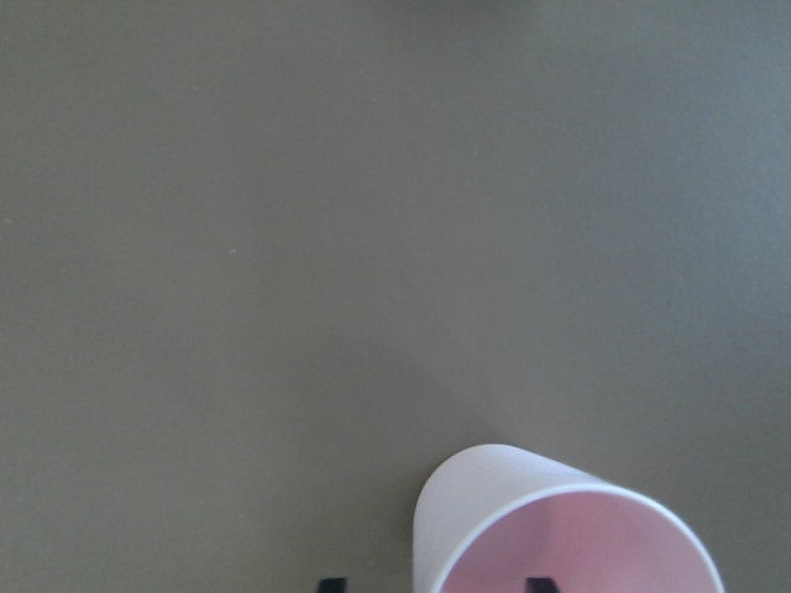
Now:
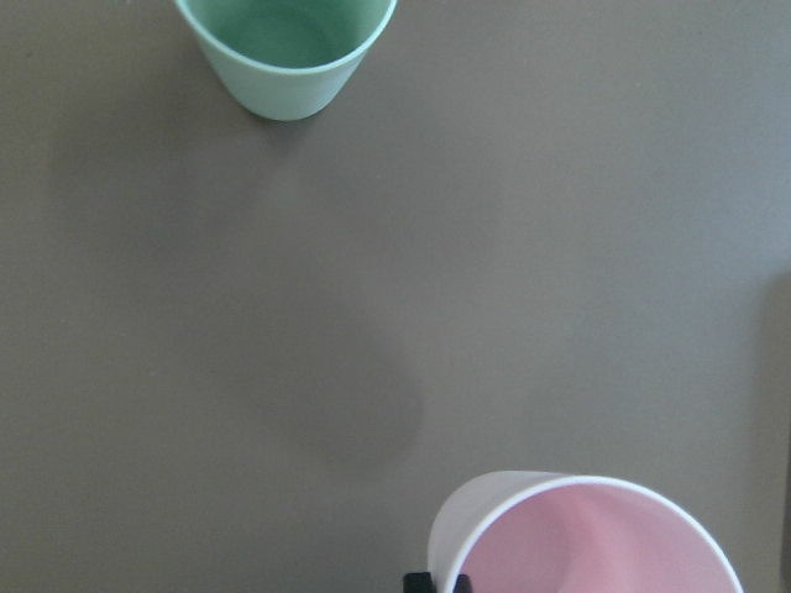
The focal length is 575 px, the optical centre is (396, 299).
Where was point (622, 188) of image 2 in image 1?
out of view
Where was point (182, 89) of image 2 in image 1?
out of view
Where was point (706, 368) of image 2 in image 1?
out of view
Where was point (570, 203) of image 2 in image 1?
out of view
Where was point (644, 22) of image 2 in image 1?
out of view
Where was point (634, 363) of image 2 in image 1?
out of view
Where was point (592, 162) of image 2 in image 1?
out of view
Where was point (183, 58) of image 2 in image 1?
out of view
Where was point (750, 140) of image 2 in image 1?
out of view
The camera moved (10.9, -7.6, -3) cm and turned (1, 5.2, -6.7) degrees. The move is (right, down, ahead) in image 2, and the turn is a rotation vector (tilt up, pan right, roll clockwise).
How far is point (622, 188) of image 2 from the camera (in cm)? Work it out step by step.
Same point in image 1: out of view, so can't triangulate
Depth by eye ≈ 29.4 cm
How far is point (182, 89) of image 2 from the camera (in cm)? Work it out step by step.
Same point in image 1: out of view, so can't triangulate
Depth by eye ≈ 25.2 cm
